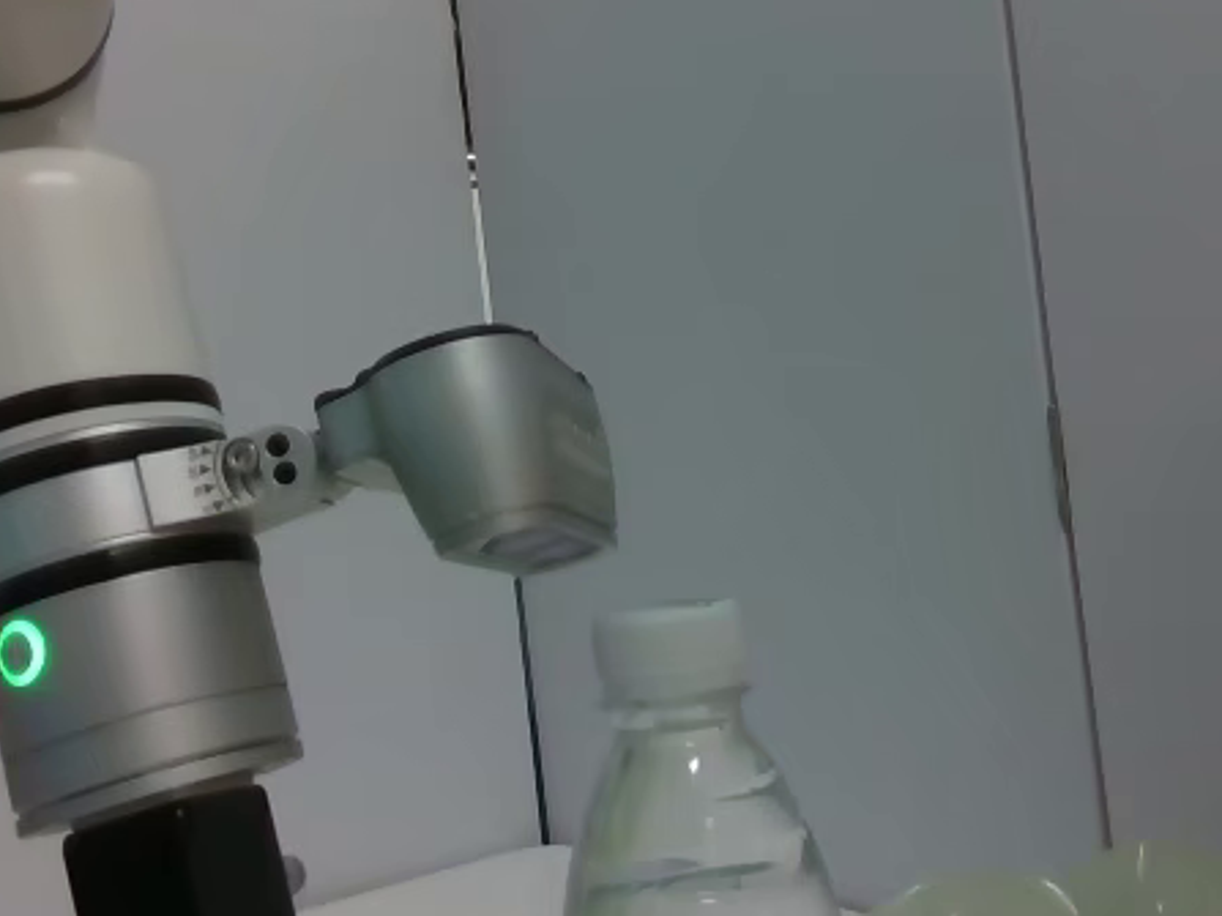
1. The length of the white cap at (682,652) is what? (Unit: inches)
1.2 inches
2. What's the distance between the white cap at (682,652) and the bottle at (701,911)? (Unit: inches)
2.0 inches
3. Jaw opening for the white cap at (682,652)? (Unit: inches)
0.7 inches
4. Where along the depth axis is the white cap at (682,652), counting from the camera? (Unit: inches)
13.3 inches
